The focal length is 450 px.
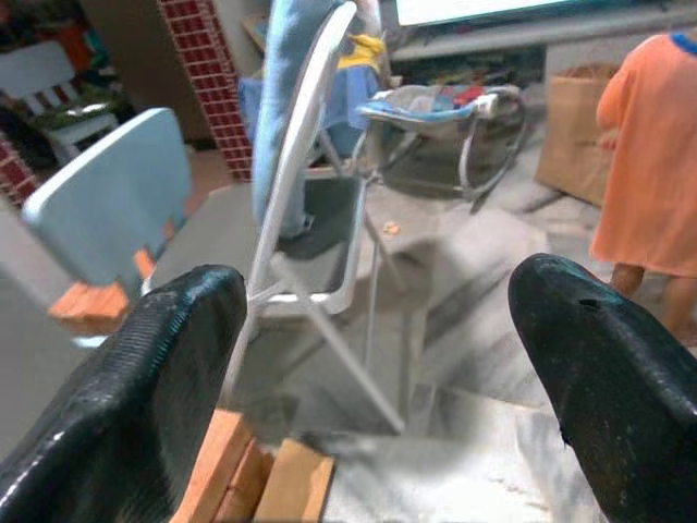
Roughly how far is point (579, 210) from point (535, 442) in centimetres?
76.4

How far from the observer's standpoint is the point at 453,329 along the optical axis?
1082 millimetres

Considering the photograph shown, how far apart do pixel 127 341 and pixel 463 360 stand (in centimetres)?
101.1

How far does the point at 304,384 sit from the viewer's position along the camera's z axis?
104.9 centimetres

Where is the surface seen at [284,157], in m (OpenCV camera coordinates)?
(-0.076, -0.118, 0.505)

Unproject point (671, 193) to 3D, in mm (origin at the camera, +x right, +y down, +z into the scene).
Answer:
(556, -119, 772)

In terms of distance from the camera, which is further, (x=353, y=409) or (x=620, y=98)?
(x=353, y=409)

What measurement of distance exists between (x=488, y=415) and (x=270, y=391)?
491mm

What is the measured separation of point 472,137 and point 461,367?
700 mm

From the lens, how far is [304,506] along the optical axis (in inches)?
32.08

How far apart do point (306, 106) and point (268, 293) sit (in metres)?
0.291

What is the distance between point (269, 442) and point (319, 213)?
0.502m

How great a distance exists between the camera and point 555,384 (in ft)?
0.268

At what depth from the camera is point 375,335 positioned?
1.119 metres

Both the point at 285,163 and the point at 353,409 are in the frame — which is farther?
the point at 353,409

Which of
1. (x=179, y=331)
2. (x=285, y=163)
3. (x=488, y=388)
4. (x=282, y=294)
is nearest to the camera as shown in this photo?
(x=179, y=331)

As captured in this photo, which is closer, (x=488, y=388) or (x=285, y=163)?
(x=285, y=163)

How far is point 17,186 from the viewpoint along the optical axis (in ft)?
2.977

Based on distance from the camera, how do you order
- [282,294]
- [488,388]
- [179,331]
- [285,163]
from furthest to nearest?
[488,388]
[282,294]
[285,163]
[179,331]

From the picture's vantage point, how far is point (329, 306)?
27.33 inches

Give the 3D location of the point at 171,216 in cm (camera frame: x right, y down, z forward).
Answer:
(-35.7, -9.0, 88.4)

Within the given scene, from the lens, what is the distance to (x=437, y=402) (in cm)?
94.5

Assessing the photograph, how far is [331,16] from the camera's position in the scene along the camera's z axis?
20.99 inches
